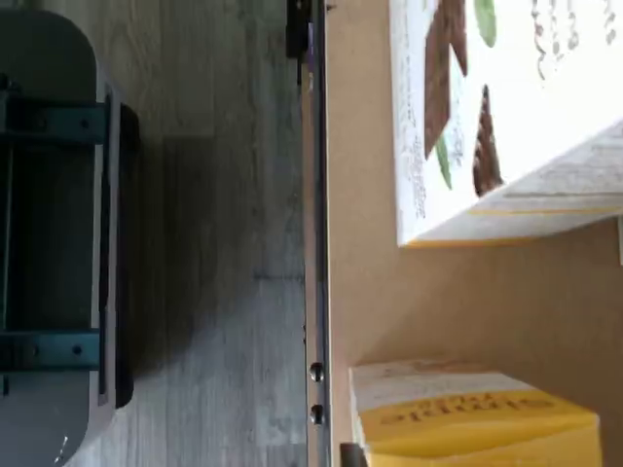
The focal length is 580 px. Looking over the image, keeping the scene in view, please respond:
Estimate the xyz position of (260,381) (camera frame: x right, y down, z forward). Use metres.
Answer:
(-0.095, 0.221, 0.942)

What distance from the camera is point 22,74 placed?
0.641m

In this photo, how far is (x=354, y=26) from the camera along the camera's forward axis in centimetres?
25.5

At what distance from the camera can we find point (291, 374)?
3.103 ft

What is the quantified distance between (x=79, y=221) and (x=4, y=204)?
7.5 cm

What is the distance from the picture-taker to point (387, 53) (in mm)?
255

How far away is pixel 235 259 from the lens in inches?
37.89

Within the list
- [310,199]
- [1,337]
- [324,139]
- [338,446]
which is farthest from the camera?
[310,199]

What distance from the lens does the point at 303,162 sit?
979 mm

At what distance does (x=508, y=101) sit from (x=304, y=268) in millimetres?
857

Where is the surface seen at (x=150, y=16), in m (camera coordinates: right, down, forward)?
(-0.287, -0.386, 1.001)

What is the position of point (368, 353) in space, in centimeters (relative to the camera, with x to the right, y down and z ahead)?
(2.0, 4.5, 24.2)

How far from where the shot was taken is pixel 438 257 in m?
0.247

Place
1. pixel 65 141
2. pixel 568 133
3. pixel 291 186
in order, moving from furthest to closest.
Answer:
pixel 291 186, pixel 65 141, pixel 568 133

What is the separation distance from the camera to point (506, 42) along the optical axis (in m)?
0.110

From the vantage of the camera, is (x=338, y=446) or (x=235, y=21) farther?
(x=235, y=21)

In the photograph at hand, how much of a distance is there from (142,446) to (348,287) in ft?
2.617

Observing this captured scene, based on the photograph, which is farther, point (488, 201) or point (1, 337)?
point (1, 337)

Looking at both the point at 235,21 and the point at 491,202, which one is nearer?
the point at 491,202

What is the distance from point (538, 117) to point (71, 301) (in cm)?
61.4

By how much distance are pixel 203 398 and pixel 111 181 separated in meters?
0.411

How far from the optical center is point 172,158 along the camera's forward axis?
0.976 metres
